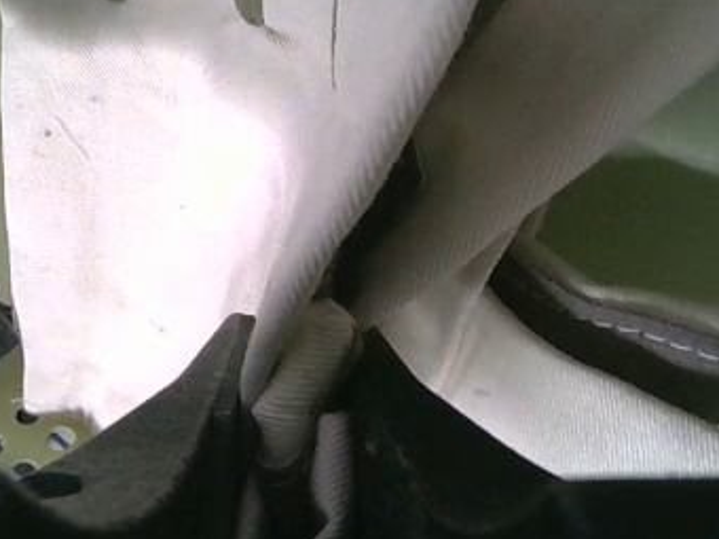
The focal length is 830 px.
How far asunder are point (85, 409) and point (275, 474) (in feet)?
0.51

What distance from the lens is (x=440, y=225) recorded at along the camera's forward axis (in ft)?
0.40

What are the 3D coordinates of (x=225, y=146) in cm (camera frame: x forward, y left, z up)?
(15.4, 2.5, 2.3)

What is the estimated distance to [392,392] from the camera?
10.4 centimetres

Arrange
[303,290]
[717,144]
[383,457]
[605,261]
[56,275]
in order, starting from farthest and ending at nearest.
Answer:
[56,275] → [605,261] → [717,144] → [303,290] → [383,457]

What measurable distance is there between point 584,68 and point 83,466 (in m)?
0.08

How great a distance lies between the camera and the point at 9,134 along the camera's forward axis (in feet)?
0.58

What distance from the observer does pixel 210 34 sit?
13.8 centimetres

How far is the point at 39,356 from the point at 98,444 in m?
0.15

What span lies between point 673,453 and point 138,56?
11.8cm

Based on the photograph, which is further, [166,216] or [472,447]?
[166,216]

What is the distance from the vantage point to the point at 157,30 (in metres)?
0.14

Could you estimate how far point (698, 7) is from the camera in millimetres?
103

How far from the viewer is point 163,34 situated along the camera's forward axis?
144mm

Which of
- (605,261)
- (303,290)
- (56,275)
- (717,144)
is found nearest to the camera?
(303,290)

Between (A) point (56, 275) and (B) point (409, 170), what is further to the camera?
(A) point (56, 275)

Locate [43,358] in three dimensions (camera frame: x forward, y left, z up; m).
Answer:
(0.225, 0.087, -0.024)

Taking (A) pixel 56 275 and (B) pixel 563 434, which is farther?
(A) pixel 56 275

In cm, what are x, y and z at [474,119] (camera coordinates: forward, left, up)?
(11.8, -1.6, 2.1)

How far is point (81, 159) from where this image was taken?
176 mm

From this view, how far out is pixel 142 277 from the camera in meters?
0.19

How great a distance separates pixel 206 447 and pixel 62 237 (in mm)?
125
